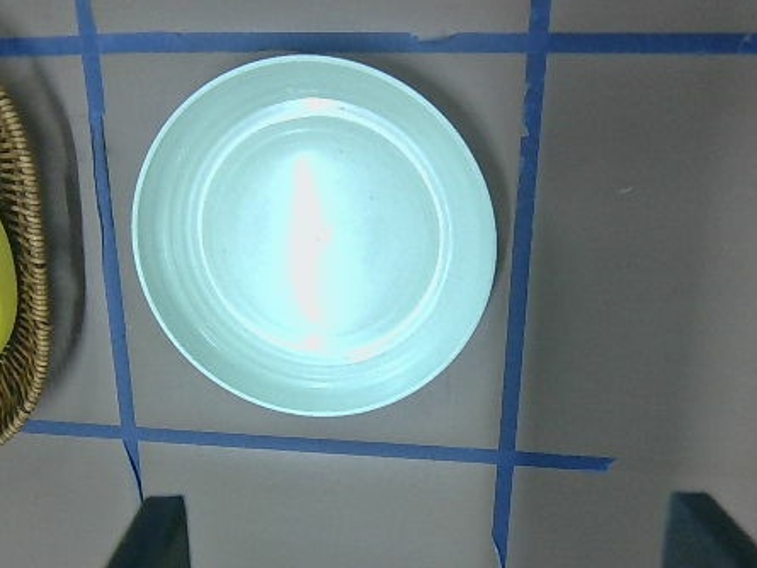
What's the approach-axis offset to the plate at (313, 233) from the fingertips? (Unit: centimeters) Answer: 29.1 centimeters.
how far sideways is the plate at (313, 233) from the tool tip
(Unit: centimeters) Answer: 4.7 centimeters left, approximately.
